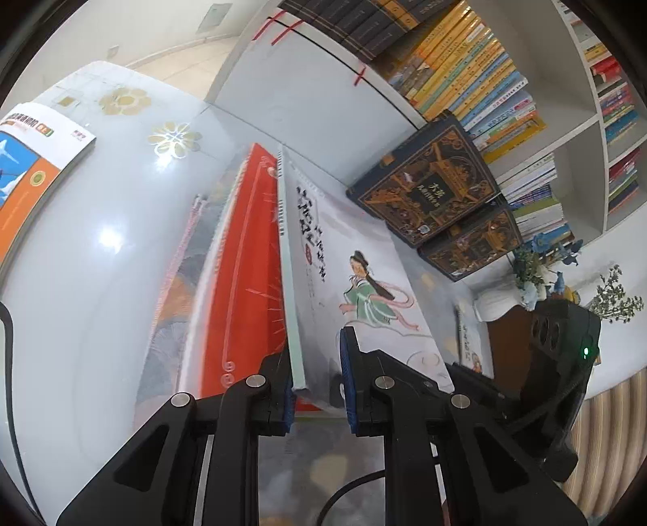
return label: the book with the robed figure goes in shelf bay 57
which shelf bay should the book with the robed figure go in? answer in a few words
bay 57
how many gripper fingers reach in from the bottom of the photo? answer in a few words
two fingers
Does the gap between the lens and the point at (371, 406) exceed 5 cm?
yes
Depth order question: does the point at (466, 124) come after the point at (288, 476) going away from the camera?
yes
Taking the red book @ (243, 283) as the closer one, how much farther is the grey picture book @ (356, 283)?
about 6.2 cm
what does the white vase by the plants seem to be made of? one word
ceramic
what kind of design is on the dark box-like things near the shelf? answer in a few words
ornate gold design
